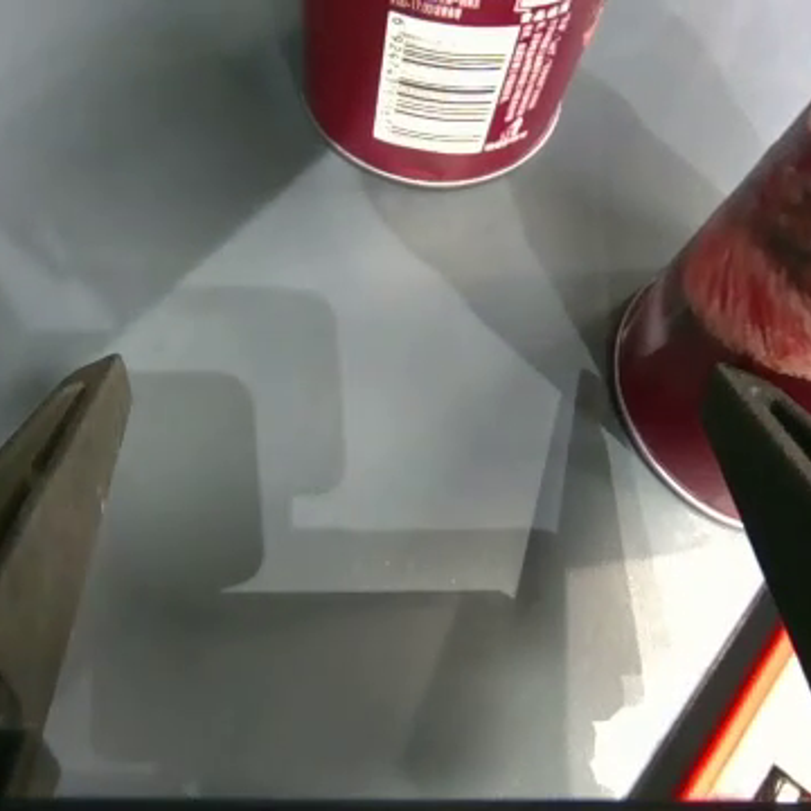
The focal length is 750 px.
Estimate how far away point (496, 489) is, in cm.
15.8
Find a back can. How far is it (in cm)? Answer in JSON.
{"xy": [444, 82], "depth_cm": 14.8}
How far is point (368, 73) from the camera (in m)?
0.152
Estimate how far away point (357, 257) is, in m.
0.177
